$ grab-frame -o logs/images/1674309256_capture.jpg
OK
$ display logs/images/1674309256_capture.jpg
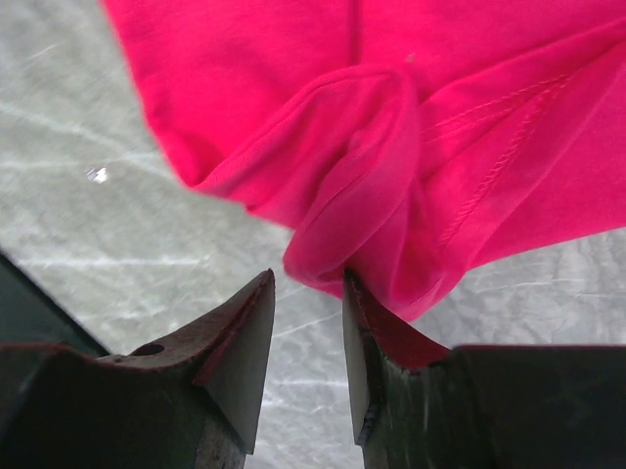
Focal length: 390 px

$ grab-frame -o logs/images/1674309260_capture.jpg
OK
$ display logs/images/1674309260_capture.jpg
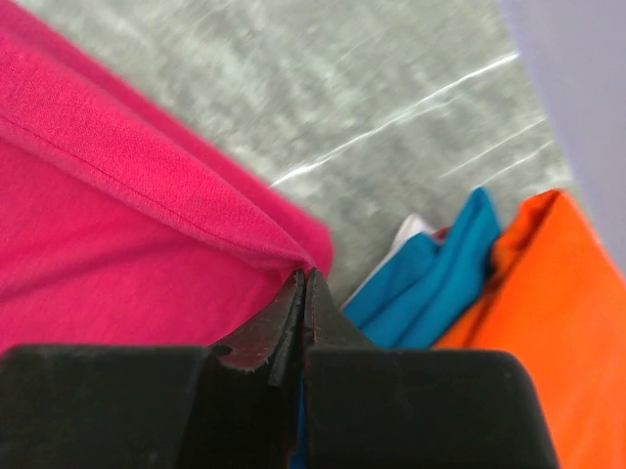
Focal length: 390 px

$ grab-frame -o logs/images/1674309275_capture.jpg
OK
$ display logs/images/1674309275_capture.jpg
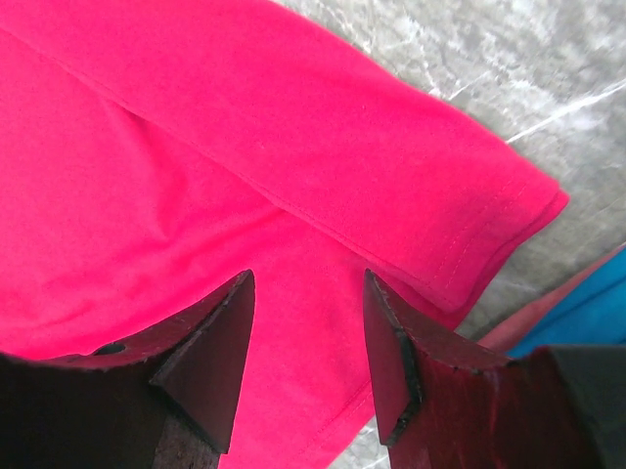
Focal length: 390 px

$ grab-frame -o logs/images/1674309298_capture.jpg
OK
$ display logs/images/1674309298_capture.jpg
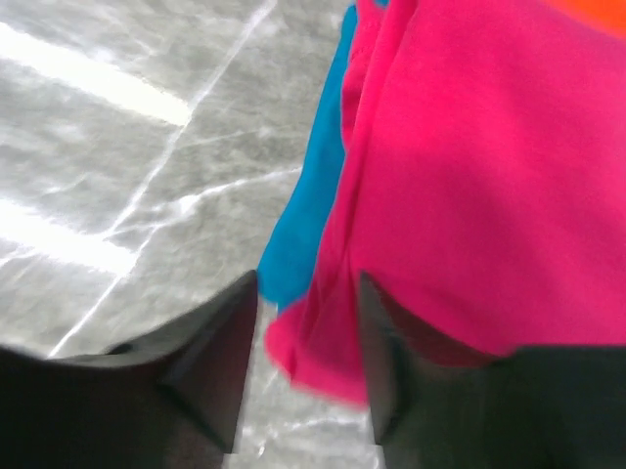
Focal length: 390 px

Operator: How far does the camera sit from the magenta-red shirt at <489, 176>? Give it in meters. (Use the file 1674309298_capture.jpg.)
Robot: 0.162 meters
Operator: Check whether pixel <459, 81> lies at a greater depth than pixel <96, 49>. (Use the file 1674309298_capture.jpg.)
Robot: No
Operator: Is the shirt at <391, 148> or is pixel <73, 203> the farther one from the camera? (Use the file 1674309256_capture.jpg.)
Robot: Pixel <73, 203>
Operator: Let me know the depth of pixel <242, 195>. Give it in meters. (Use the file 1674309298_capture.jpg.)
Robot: 0.243 meters
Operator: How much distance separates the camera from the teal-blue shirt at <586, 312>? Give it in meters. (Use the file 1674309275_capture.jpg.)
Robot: 0.157 meters
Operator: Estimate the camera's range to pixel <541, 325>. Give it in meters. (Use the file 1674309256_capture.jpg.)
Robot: 0.196 meters
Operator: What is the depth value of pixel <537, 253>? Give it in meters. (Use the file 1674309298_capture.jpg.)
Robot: 0.165 meters
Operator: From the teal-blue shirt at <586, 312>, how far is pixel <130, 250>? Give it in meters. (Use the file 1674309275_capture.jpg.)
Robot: 0.220 meters
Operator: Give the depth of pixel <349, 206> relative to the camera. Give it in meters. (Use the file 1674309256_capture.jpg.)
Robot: 0.131 meters
